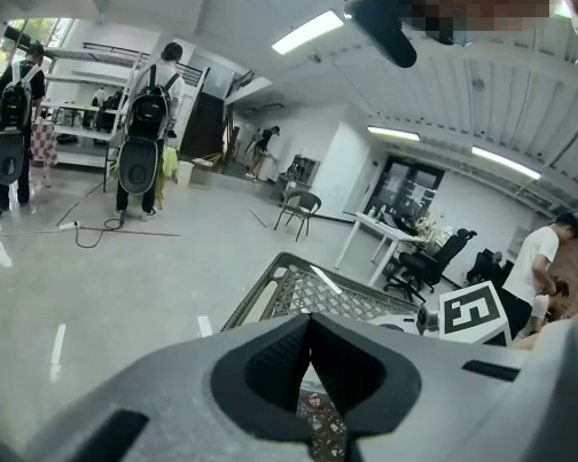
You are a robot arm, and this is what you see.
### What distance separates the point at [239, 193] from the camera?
I'd estimate 3.808 metres.

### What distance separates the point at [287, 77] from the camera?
I'd estimate 2.844 metres.

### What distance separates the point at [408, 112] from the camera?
I'd estimate 2.438 metres.

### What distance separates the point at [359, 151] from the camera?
I'd estimate 3.918 metres.

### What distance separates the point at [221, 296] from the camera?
I'd estimate 1.155 metres.

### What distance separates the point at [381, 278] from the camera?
I'd estimate 2.346 metres.

